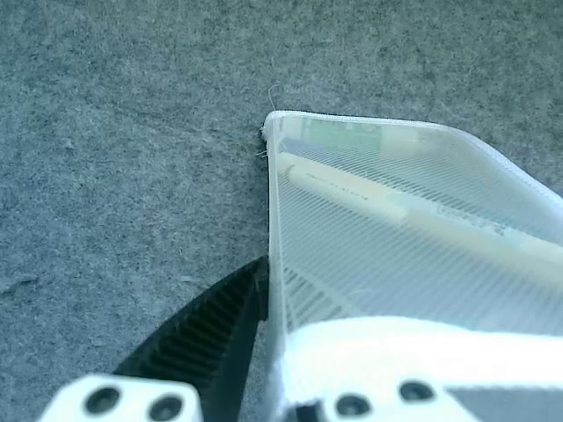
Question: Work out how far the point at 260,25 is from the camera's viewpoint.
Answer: 24.7 centimeters.

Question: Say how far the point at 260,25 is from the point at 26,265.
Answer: 21.6 centimeters.

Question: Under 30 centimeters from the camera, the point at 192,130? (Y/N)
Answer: Y.

